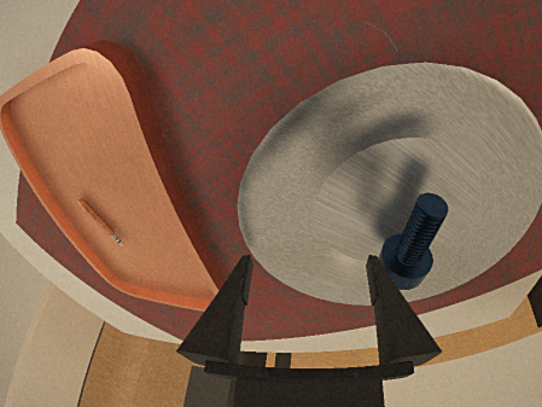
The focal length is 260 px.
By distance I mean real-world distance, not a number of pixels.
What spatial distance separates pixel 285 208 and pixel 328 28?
0.08 metres

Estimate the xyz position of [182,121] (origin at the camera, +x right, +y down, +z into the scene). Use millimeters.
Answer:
(-42, -37, 113)

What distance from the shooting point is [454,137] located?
0.09 metres

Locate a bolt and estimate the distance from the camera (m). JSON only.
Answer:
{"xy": [414, 243], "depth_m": 0.109}

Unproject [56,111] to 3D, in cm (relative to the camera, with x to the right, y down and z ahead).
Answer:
(-13.2, -5.3, 11.4)

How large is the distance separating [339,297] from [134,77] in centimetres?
17.7

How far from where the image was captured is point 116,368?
60.62 inches

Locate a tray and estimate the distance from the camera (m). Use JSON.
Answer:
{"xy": [109, 174], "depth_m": 0.142}

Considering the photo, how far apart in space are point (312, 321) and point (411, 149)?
0.21m

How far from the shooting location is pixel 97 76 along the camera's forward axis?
9.7 cm

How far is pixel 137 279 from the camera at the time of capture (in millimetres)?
245

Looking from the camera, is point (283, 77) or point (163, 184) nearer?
point (283, 77)

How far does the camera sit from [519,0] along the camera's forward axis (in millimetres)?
43

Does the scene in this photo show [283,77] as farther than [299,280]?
No

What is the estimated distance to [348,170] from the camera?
11.3cm

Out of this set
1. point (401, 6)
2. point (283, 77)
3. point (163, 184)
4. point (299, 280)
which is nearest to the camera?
point (401, 6)

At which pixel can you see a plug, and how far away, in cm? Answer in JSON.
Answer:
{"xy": [98, 220], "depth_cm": 17.2}

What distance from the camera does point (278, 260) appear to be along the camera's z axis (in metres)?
0.15

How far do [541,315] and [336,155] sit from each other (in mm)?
2426

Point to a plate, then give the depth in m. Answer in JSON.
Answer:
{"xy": [377, 172], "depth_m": 0.110}

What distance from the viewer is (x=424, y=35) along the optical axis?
6.9 cm
